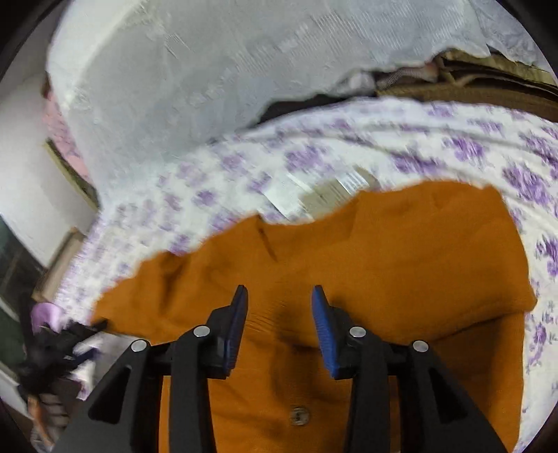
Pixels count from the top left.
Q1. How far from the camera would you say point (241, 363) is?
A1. about 136 millimeters

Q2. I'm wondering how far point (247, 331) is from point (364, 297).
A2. about 89 millimeters

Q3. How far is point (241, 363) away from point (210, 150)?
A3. about 479 millimeters

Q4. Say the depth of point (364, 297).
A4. about 133 millimeters

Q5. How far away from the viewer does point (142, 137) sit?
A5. about 572 millimeters

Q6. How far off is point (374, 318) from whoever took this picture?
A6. about 120 millimeters

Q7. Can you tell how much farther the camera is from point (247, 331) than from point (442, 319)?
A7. about 54 millimeters

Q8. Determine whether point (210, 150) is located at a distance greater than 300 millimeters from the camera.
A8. yes

